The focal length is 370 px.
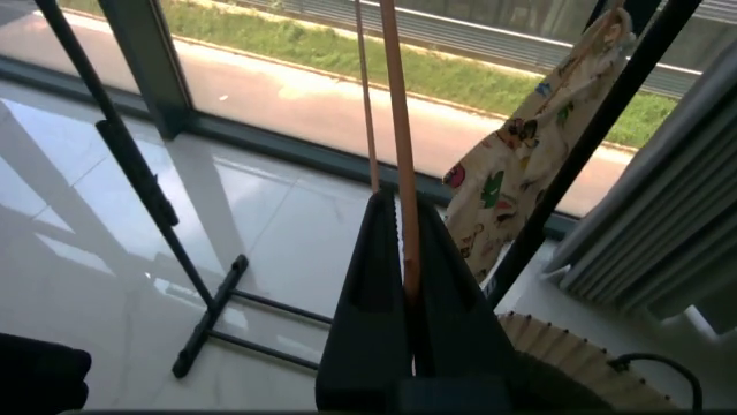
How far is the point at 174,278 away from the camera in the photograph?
1041 millimetres

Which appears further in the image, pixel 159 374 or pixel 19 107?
pixel 19 107

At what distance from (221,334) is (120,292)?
31.7 cm

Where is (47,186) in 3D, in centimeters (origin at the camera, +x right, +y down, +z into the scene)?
(-101.8, -7.1, 117.9)

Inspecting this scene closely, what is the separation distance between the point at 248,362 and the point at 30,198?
2.896 ft

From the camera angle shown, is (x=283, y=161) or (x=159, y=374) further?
(x=283, y=161)

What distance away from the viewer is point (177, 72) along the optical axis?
120.8cm

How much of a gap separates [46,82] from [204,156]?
2.429ft

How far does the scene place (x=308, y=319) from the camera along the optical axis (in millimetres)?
1004

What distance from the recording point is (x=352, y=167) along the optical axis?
4.175 ft

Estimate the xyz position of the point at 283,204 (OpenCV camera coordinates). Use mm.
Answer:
(-267, -12, 1210)

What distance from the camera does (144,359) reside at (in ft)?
3.011

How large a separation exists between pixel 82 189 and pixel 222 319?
2.174ft

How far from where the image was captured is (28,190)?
116.5 centimetres

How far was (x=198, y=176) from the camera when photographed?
4.098ft

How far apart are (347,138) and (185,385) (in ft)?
2.838

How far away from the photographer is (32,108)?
4.503 ft

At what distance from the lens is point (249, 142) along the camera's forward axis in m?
1.321

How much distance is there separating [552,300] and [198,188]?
3.722 feet

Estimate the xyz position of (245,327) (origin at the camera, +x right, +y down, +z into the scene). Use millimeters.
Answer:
(-319, 316, 985)
